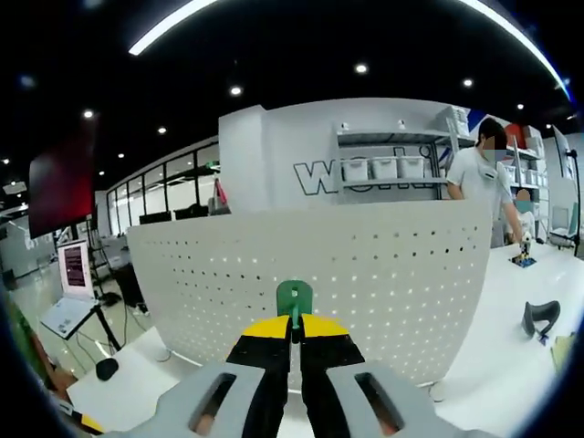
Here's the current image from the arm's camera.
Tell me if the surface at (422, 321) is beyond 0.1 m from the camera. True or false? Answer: true
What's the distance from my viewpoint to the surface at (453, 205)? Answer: The surface at (453, 205) sits about 18.2 cm away.
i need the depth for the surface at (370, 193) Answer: It's about 237.9 cm away.
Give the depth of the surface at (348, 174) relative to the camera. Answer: 201.7 cm.
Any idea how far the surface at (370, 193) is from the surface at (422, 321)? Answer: My estimate is 238.0 cm.
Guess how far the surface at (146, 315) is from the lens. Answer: Looks like 160.9 cm.
